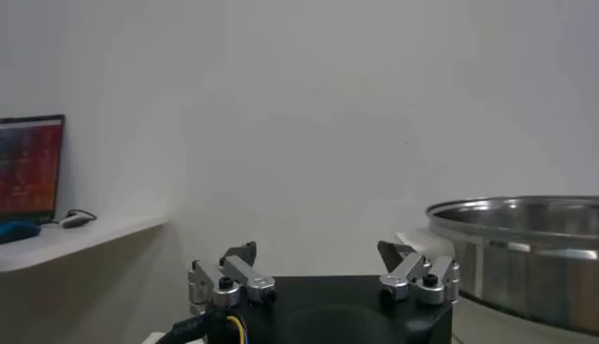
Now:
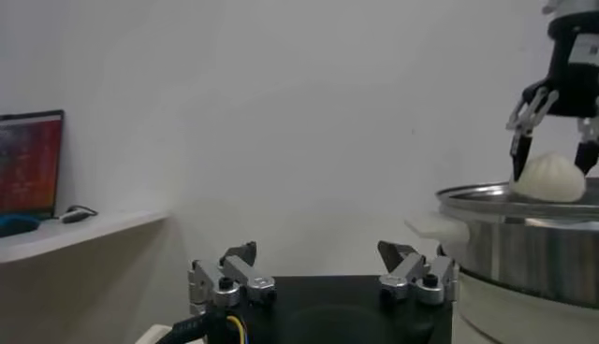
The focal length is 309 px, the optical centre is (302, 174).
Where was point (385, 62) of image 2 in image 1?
[381, 72]
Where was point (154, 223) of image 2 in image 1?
[154, 228]
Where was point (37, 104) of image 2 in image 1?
[38, 108]
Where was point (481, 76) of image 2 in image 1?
[476, 87]
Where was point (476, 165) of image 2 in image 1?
[470, 175]
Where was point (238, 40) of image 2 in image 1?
[237, 48]
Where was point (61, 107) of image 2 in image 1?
[62, 112]
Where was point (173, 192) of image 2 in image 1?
[172, 196]
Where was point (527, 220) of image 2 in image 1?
[509, 243]
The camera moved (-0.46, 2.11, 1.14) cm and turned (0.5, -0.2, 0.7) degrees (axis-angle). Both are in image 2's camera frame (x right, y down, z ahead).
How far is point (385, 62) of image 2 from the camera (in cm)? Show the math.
Same point in image 1: (381, 72)
Lens distortion: small
Corrected for the turn = (381, 72) rotated by (-0.5, 0.2, -0.7) degrees = (381, 74)
Shift in y = 74 - 62 = 12 px
Pixels from centre = 74 - 174 = -100 px
Depth = (focal length * move down - pixels from centre * move ahead) / shift = (309 * 2.11 - (-100) * 1.14) / 12 = (651.99 - (-114)) / 12 = 765.99 / 12 = 63.8 cm
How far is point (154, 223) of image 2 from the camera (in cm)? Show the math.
Same point in image 1: (154, 228)
Lens distortion: small
Corrected for the turn = (154, 228) rotated by (-0.5, 0.2, -0.7) degrees = (156, 232)
Shift in y = 232 - 223 = 9 px, too small to triangulate
Estimated depth: about 70.5 cm
